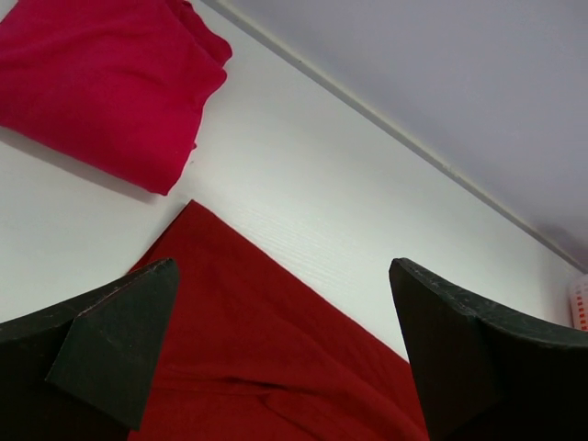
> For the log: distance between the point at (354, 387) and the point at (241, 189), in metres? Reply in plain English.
The straight-line distance between the point at (354, 387) and the point at (241, 189) is 0.198 m.
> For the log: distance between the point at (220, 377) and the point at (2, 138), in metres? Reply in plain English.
The straight-line distance between the point at (220, 377) and the point at (2, 138) is 0.225 m.
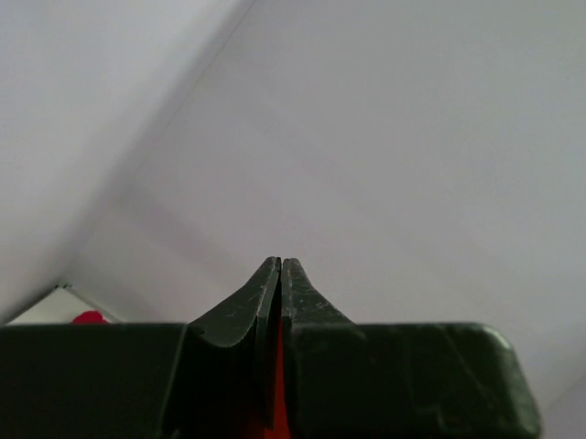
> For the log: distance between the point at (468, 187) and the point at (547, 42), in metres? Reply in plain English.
The straight-line distance between the point at (468, 187) and the point at (547, 42) is 0.308 m.
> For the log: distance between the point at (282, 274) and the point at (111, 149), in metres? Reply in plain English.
The straight-line distance between the point at (282, 274) and the point at (111, 149) is 0.542 m.
